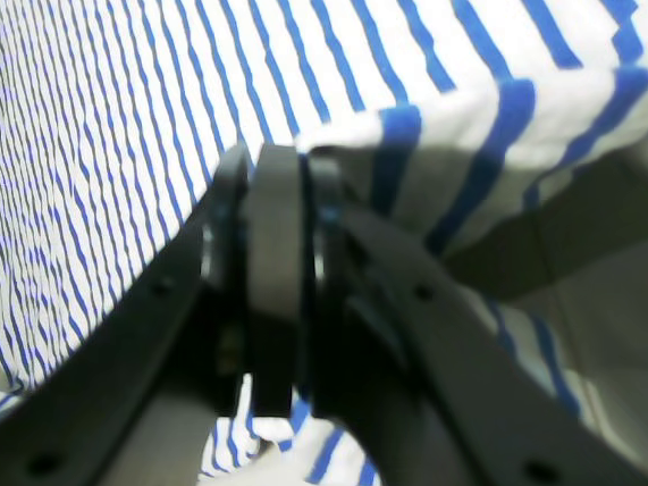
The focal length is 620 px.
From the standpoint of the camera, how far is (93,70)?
405 mm

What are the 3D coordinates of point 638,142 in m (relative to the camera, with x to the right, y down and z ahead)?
(0.080, -0.026, 0.163)

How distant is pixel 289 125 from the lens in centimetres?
26.0

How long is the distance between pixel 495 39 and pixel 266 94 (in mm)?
111

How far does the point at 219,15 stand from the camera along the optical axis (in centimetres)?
29.4

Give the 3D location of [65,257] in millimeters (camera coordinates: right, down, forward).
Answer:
(-201, 11, 472)

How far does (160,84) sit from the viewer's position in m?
0.341

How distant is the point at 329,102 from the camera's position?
0.793 feet

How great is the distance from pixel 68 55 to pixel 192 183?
7.54 inches

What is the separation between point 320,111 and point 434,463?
194 millimetres

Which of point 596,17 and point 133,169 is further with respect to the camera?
point 133,169

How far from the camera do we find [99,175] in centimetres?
41.1

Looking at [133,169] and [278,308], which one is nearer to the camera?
[278,308]

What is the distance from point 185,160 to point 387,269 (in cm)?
25.8

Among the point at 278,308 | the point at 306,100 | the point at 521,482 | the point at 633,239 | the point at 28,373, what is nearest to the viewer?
the point at 521,482

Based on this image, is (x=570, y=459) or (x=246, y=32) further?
(x=246, y=32)

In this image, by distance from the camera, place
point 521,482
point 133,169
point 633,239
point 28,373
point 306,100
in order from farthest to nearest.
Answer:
point 28,373, point 133,169, point 306,100, point 633,239, point 521,482

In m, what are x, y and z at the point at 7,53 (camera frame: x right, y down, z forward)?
(-0.286, -0.170, 0.544)

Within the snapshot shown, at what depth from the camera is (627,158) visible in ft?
0.545

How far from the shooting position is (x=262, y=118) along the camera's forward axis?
273 millimetres

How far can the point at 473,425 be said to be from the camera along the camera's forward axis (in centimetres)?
6.3

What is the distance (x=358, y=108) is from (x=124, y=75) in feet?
0.668

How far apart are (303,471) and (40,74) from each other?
384mm
